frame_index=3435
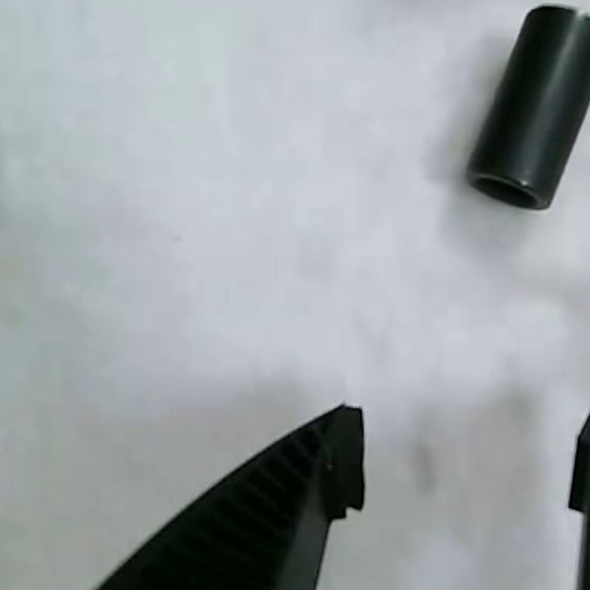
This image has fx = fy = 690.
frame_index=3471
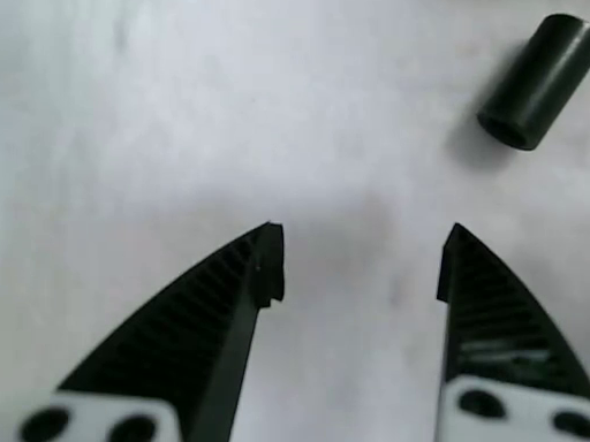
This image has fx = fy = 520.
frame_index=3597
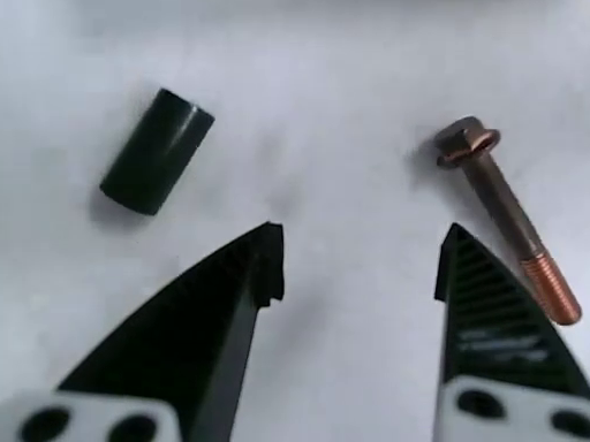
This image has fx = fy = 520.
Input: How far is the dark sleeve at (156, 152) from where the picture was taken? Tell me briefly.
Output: 14.8 cm, roughly.
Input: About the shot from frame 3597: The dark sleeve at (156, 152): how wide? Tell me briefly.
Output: Maybe 1.9 cm.
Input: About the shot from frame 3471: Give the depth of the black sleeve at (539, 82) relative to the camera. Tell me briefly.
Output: 13.6 cm, roughly.
